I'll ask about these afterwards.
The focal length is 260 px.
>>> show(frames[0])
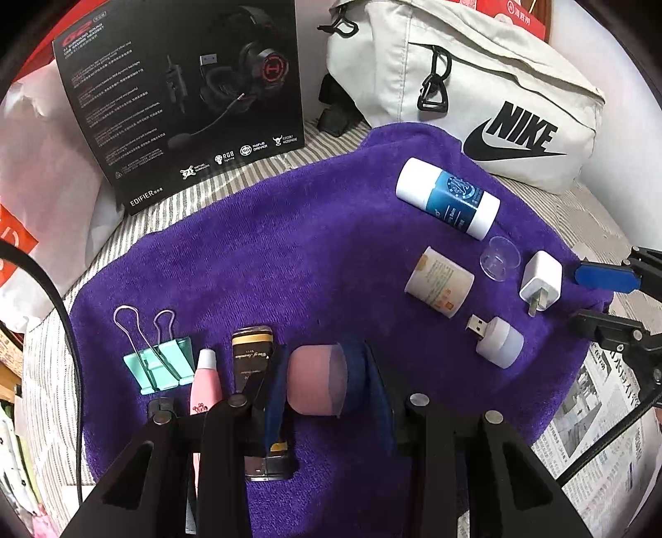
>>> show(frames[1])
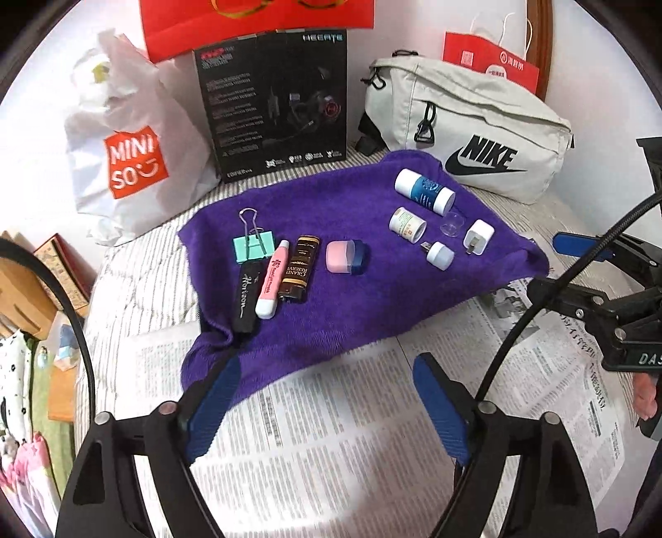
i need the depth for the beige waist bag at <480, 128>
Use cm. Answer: 26.9
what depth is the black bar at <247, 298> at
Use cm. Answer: 21.8
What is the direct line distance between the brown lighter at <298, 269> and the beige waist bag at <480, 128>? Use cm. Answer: 33.4
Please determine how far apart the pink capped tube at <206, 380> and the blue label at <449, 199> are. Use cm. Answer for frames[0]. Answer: 18.5
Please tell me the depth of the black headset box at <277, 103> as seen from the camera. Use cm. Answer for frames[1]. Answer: 28.8
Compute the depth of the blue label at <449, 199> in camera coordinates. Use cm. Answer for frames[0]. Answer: 15.3
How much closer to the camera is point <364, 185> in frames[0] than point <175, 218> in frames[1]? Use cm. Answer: 14.5
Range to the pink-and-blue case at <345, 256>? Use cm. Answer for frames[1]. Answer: 23.2
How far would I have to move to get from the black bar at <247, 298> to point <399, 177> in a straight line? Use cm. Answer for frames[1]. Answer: 23.8
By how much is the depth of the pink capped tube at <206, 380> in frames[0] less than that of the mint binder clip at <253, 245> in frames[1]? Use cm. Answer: 14.0
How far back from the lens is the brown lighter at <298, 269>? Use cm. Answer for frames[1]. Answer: 23.5
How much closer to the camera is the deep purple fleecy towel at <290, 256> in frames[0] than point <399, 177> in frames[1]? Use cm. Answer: 13.6
